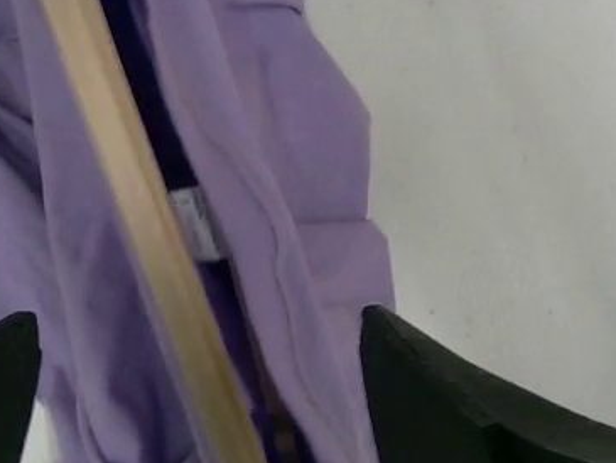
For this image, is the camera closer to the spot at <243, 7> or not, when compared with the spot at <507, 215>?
Yes

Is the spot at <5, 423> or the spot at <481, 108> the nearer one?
The spot at <5, 423>

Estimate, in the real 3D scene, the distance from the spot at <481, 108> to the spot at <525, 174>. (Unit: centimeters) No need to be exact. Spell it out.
Four centimetres

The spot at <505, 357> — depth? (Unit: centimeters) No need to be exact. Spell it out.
Thirty-five centimetres

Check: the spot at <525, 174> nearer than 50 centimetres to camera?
Yes

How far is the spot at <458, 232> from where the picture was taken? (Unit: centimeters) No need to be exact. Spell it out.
Thirty-five centimetres

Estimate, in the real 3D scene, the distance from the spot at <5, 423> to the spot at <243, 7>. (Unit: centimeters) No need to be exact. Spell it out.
Twenty-three centimetres

